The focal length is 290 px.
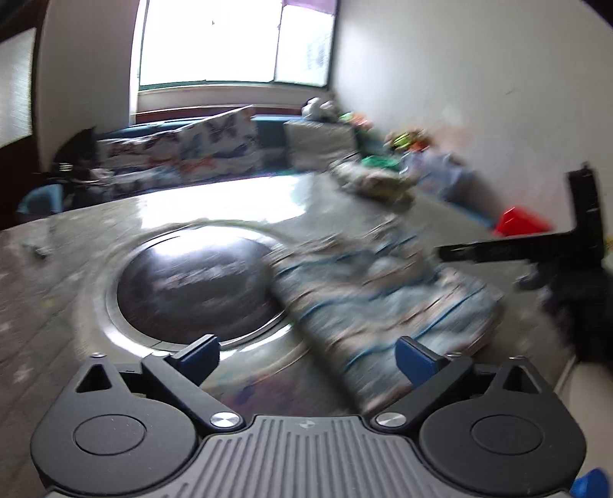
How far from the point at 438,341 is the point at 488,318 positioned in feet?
0.256

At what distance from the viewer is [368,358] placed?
0.684 ft

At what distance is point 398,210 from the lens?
1.937 ft

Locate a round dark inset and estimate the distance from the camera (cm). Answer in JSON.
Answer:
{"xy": [192, 284], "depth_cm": 31.9}

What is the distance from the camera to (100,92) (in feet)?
4.197

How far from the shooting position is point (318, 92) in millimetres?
2682

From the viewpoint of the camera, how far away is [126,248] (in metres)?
0.363

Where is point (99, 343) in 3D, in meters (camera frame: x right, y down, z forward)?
(-0.208, 0.073, 0.220)

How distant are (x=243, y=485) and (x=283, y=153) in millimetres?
2260

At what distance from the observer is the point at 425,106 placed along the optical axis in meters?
1.868

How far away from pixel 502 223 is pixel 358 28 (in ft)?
7.969

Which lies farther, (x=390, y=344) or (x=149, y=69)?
(x=149, y=69)

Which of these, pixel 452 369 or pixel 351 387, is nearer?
pixel 452 369

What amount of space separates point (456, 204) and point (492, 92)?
869 millimetres

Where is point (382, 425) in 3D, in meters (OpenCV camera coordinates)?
(0.018, 0.037, 0.060)

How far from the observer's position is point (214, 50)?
2055 millimetres

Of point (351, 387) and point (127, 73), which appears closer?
point (351, 387)

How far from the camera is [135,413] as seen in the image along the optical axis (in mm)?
57

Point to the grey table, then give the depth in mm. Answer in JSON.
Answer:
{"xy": [230, 207], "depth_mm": 510}
